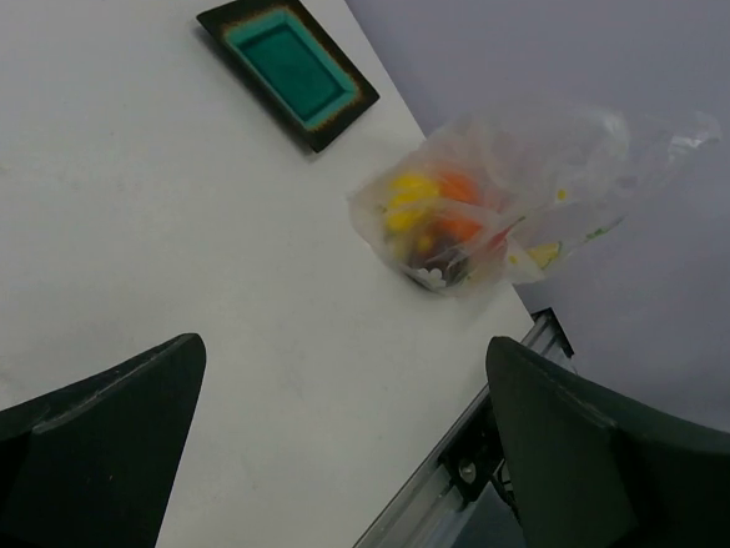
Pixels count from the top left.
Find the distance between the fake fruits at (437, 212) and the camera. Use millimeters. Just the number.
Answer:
656
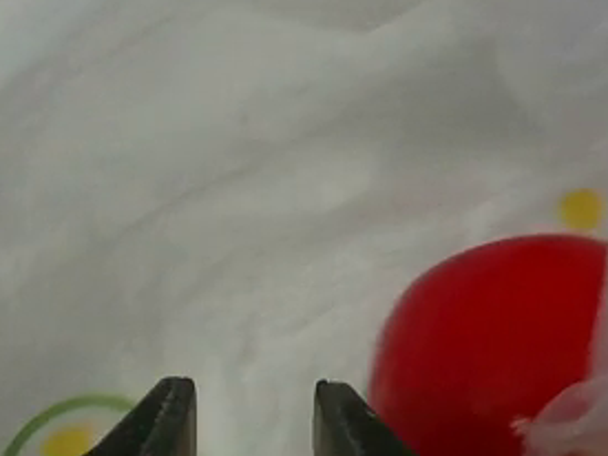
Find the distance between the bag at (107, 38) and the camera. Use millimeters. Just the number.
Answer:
247
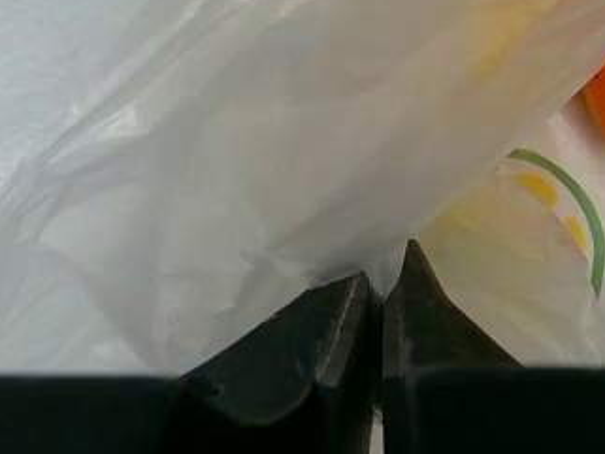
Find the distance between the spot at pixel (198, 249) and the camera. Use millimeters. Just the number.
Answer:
206
